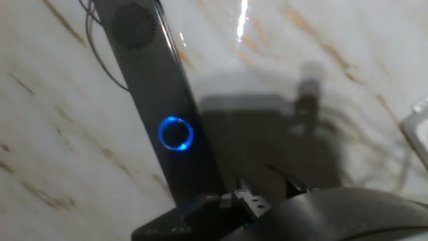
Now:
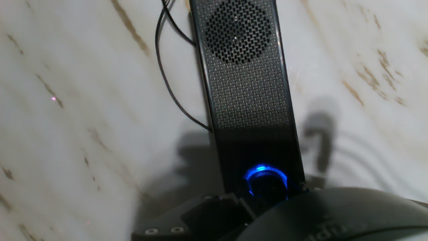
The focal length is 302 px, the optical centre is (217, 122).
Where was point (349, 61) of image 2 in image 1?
[234, 31]
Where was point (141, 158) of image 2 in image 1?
[97, 124]
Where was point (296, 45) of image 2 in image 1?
[193, 24]
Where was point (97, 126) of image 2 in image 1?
[60, 105]
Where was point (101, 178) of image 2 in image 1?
[71, 142]
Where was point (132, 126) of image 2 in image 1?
[86, 102]
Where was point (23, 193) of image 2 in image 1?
[20, 160]
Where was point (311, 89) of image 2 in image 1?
[210, 56]
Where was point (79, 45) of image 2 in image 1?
[34, 47]
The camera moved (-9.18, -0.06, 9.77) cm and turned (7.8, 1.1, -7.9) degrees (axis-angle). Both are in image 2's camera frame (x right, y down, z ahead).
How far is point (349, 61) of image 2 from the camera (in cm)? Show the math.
Same point in image 1: (234, 31)
Lens distortion: small
Without the rotation = (234, 31) rotated by (-7.8, -1.1, 7.9) degrees = (237, 77)
Parallax in x = 237 − 349 = -112 px
Pixels from centre = 237 − 217 = 20 px
Depth = (focal length × move right − pixels from centre × move ahead) / parallax = (302 × (-9.18) − 20 × 9.77) / (-112) = (-2772.36 − 195.4) / (-112) = -2967.76 / (-112) = 26.5 cm
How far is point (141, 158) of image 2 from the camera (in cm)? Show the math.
Same point in image 1: (97, 124)
Lens distortion: small
Without the rotation = (97, 124) rotated by (-7.8, -1.1, 7.9) degrees = (87, 148)
Parallax in x = 87 − 141 = -54 px
Pixels from centre = 87 − 217 = -130 px
Depth = (focal length × move right − pixels from centre × move ahead) / parallax = (302 × (-9.18) − (-130) × 9.77) / (-54) = (-2772.36 − (-1270.1)) / (-54) = -1502.26 / (-54) = 27.8 cm
